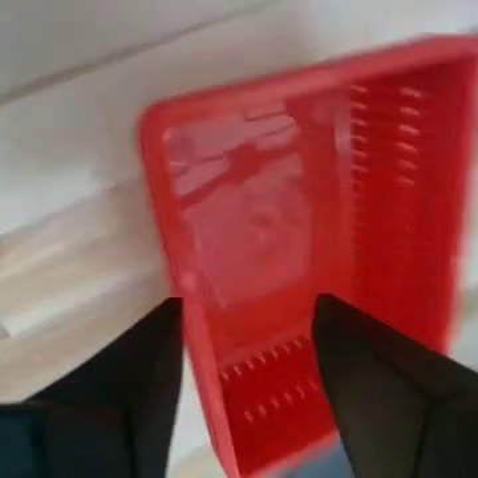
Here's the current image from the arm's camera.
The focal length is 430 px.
**Please give the horizontal and the vertical move that line up the jaws with the red basket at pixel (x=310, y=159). I need it in centimetres. Roughly is fine. Just the number. Positive means left and down.**
(-4, -2)

**Compute the distance along the gripper's forward axis from the finger tips to the red basket. I need it in centimetres. Roughly is fine. Just the number.**
11

